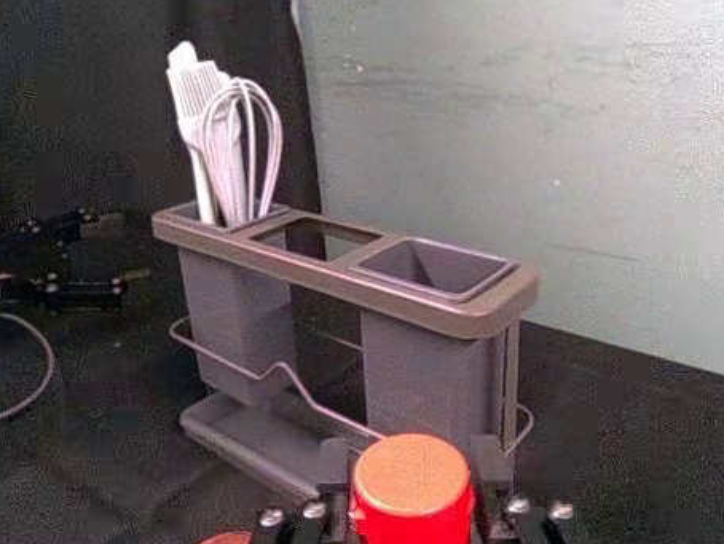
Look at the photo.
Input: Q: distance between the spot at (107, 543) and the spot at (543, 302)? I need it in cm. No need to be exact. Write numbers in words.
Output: sixty-seven centimetres
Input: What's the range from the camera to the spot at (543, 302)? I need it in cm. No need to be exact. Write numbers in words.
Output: eighty-nine centimetres
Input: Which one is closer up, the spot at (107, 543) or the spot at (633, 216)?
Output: the spot at (107, 543)
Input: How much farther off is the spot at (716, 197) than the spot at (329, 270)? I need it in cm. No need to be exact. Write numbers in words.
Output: forty centimetres
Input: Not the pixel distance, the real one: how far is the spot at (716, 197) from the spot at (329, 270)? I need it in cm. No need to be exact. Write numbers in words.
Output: fifty-nine centimetres
